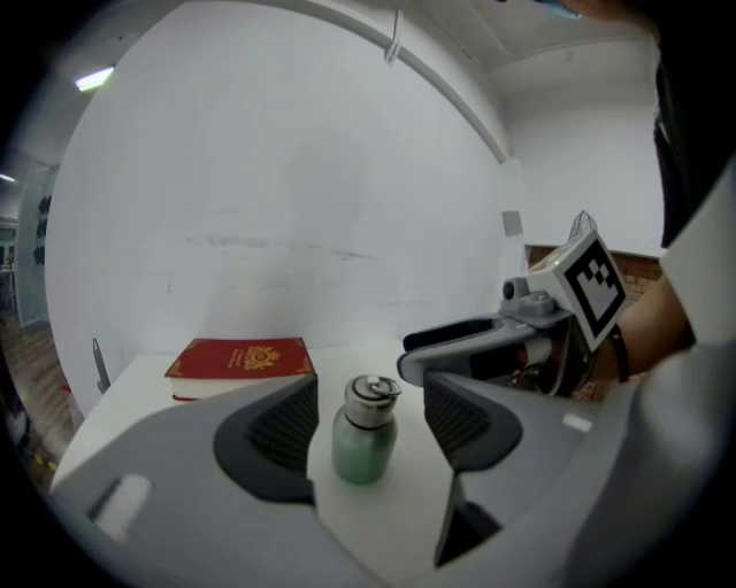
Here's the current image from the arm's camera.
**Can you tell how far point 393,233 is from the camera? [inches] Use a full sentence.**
Seen from the camera, point 393,233 lies at a depth of 22.6 in.

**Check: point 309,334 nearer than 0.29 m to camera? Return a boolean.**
false

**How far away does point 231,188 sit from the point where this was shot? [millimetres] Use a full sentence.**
From the lens, point 231,188 is about 305 mm away.

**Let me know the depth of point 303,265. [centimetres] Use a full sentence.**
The z-distance from the camera to point 303,265 is 43.5 cm.

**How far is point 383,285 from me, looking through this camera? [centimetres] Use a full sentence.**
The range from the camera to point 383,285 is 58.5 cm.

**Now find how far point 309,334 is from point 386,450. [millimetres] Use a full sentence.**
Measured point to point, point 386,450 and point 309,334 are 383 mm apart.

